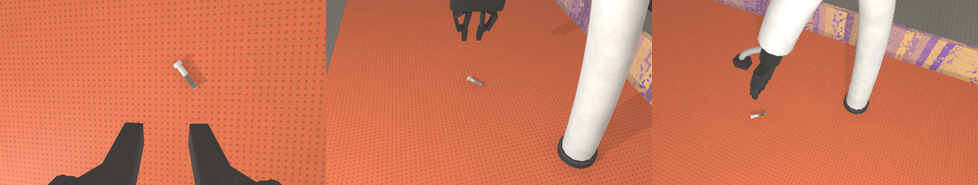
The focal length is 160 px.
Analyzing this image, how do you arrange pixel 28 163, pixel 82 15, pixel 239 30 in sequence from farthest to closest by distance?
pixel 28 163, pixel 82 15, pixel 239 30

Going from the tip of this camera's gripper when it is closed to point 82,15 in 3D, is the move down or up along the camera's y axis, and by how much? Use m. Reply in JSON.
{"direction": "up", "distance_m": 0.165}

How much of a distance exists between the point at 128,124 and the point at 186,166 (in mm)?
235

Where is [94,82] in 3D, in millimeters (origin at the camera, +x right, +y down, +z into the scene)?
(-127, -18, 300)

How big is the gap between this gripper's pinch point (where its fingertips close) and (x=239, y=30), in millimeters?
237

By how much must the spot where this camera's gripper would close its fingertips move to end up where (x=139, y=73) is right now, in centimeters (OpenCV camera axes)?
(-4.5, -5.8, 19.4)

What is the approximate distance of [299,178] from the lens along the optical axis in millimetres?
260

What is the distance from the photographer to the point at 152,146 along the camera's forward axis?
29.3 centimetres

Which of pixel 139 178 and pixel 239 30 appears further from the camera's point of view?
pixel 139 178

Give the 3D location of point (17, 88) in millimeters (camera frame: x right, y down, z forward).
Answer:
(-294, -9, 326)

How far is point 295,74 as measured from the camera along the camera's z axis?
0.250 meters

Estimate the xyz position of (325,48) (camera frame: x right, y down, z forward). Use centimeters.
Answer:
(24.4, -6.5, 24.1)

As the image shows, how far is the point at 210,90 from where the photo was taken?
10.64 inches

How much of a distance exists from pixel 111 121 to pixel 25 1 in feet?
0.929

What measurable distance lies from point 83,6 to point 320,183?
0.497m

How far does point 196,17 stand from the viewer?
265 millimetres

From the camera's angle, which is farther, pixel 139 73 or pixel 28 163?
pixel 28 163

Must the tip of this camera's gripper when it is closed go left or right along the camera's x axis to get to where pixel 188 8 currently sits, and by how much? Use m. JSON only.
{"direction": "right", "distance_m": 0.040}

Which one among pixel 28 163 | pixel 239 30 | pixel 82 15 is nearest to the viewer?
pixel 239 30

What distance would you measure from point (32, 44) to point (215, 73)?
1.152 feet

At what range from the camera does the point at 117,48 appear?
28.9 centimetres

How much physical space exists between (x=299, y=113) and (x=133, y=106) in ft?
0.891

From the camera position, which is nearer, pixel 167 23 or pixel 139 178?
pixel 167 23

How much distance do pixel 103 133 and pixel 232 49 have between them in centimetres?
27.2

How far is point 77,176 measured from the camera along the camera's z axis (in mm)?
321

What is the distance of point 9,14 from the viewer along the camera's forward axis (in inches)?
12.44

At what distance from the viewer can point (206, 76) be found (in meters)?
0.269
